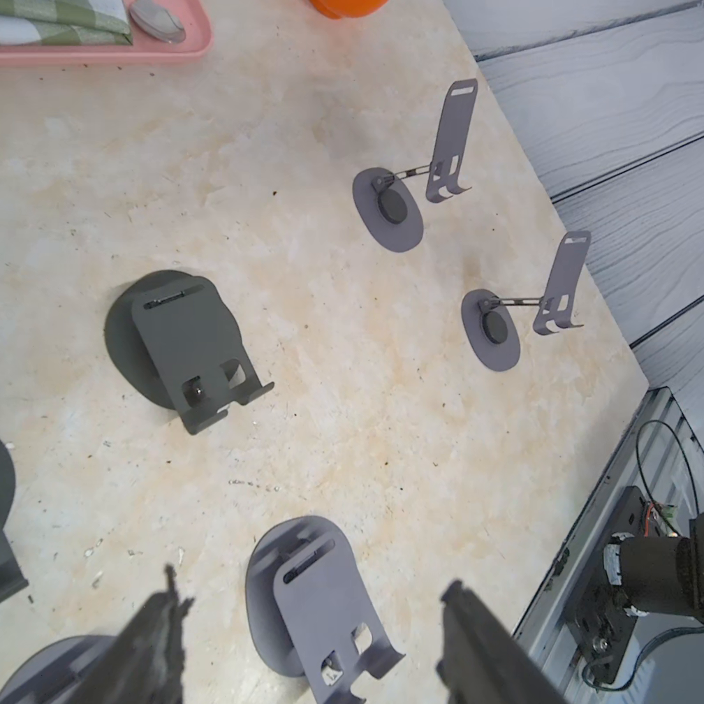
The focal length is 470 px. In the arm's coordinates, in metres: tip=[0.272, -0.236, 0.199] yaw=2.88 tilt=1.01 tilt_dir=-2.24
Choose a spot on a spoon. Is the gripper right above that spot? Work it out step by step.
Spoon: pixel (151, 15)
Going straight down, the gripper lands at: (108, 581)
Error right in the image ≈ -0.031 m (measured parallel to the ground, though from here the point appears right of the landing spot)
Error up in the image ≈ 0.356 m
Image right, in the arm's axes = (cos(yaw), sin(yaw)) = (cos(2.88), sin(2.88)) = (-0.966, 0.259)
Image up, in the arm's axes = (-sin(yaw), cos(yaw)) = (-0.259, -0.966)
Move = error right * image right + error up * image up = -0.031 * (-0.966, 0.259) + 0.356 * (-0.259, -0.966) = (-0.062, -0.352) m
Goal = tip + move = (0.272, -0.236) + (-0.062, -0.352) = (0.210, -0.588) m
Length of the move = sqrt((-0.062)^2 + (-0.352)^2) = 0.357 m
Lined up (within 0.02 m)? 0.357 >= 0.02, so no
